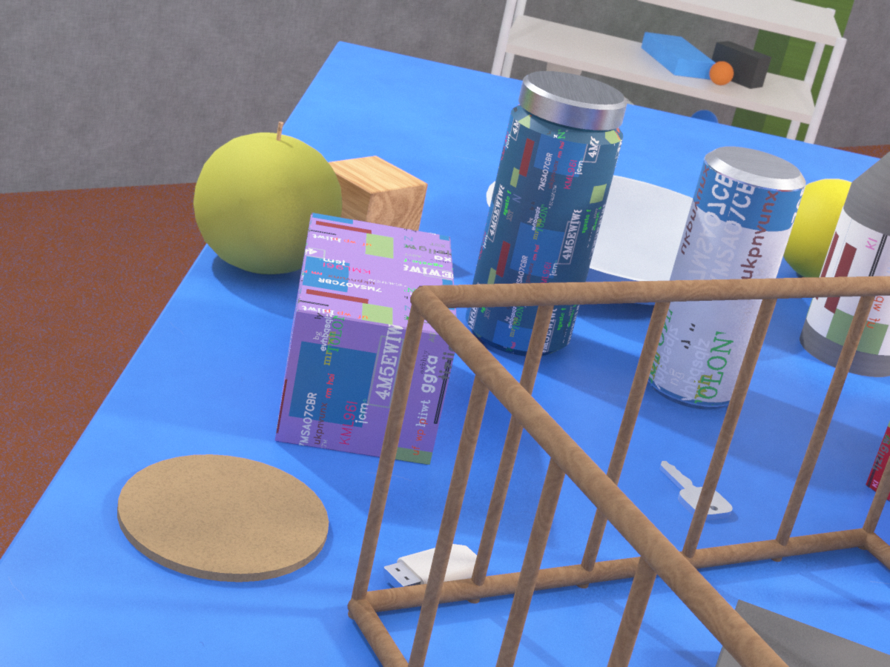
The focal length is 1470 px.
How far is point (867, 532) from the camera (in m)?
0.69
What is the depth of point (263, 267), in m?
0.81
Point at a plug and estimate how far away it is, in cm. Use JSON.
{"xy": [420, 565], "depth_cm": 59.5}
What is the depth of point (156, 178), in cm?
327.3
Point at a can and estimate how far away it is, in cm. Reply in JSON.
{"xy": [724, 246], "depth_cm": 74.7}
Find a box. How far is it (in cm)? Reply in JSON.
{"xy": [363, 339], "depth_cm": 65.2}
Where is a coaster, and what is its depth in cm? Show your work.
Location: (222, 518)
Edges: (118, 502), (326, 533)
Apparent size = sqrt((326 - 118)^2 + (533 - 502)^2) = 210 px
Real size: about 8.6 cm
Distance = focal length * real size / apparent size = 1470 * 8.6 / 210 = 60.2 cm
